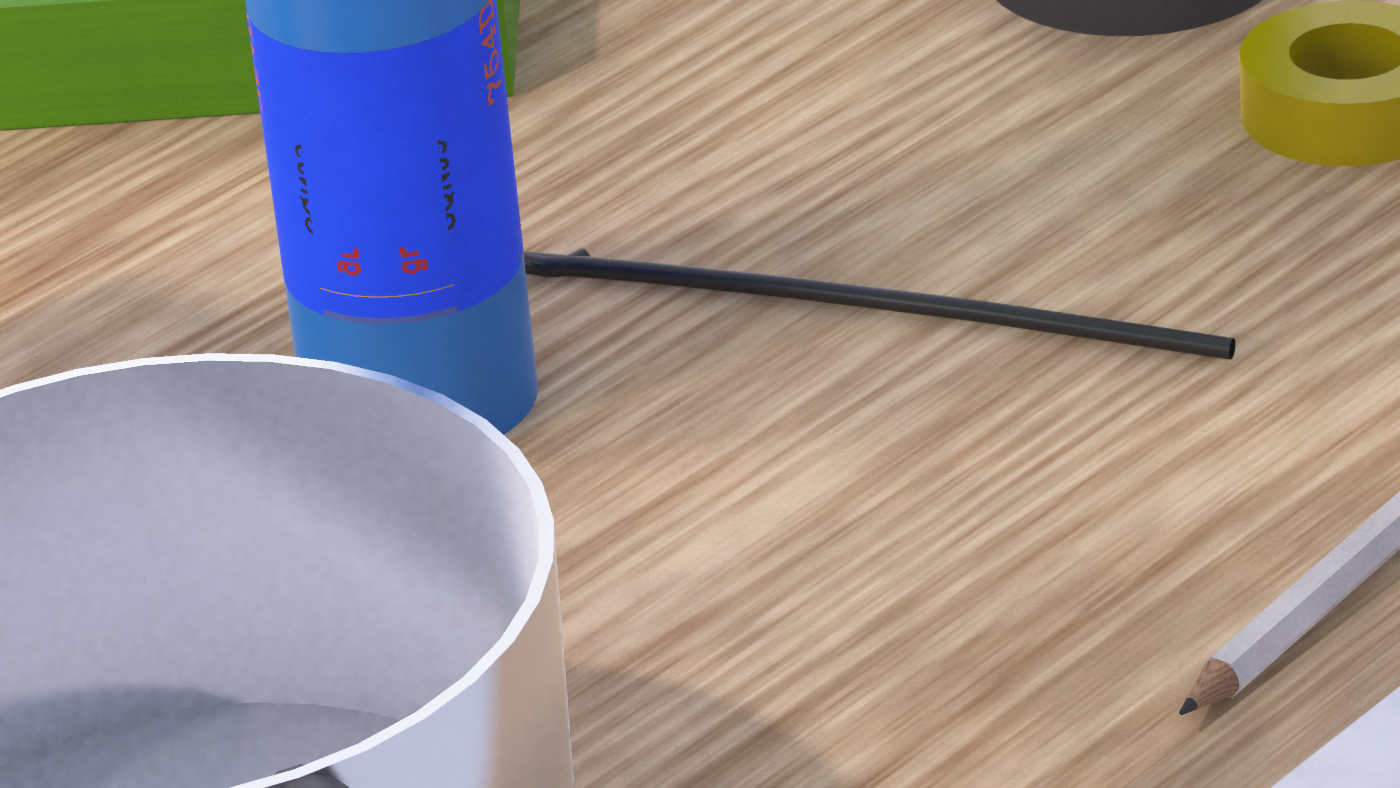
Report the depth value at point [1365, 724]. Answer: 2.46 m.
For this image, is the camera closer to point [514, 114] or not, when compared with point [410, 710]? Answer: No.
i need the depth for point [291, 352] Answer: 1.29 m.
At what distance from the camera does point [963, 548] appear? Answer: 1.19 m.
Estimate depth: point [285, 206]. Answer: 1.21 m.
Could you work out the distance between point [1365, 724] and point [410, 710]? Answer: 1.39 m.
